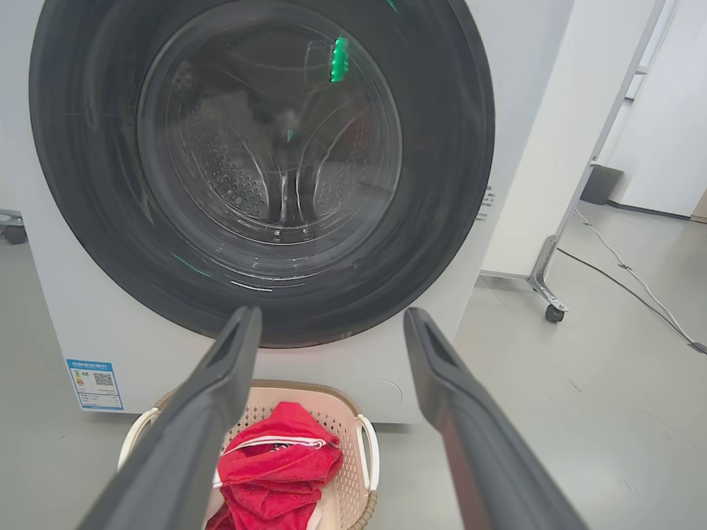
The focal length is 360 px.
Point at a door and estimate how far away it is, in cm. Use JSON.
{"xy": [79, 183], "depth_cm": 38.0}
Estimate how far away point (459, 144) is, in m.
0.38
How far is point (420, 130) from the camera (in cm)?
37.9
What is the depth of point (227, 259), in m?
0.46
